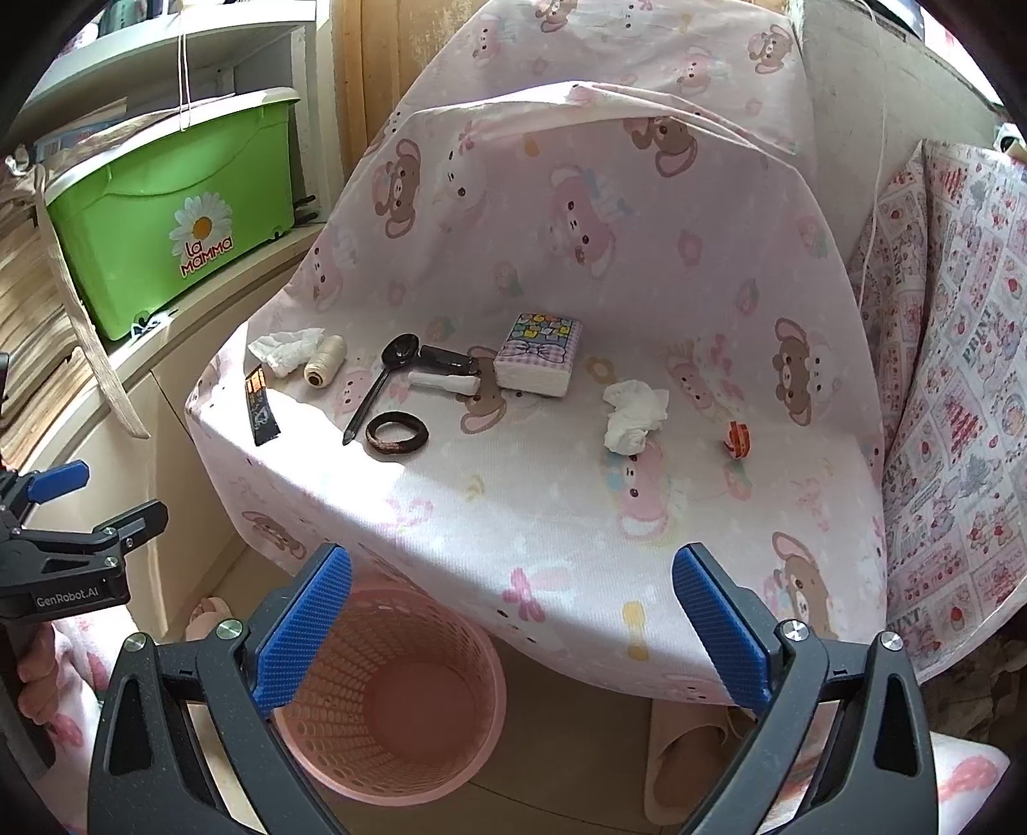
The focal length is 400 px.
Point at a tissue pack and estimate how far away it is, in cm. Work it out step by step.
Location: (540, 354)
Opposite edges: (502, 346), (573, 361)
Size in the image = sqrt((573 - 502)^2 + (361 - 346)^2) = 73 px
Physical size ≈ 5.2 cm
Distance from the camera = focal length * physical size / size in the image = 400 * 5.2 / 73 = 28.5 cm
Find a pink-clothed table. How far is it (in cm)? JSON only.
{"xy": [546, 514], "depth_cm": 21.4}
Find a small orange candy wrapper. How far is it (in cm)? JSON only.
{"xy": [739, 440], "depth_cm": 23.1}
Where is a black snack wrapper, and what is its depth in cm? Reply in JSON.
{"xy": [262, 412], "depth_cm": 26.1}
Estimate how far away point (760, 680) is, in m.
0.06
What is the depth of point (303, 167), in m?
0.55
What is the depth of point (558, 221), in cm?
27.0
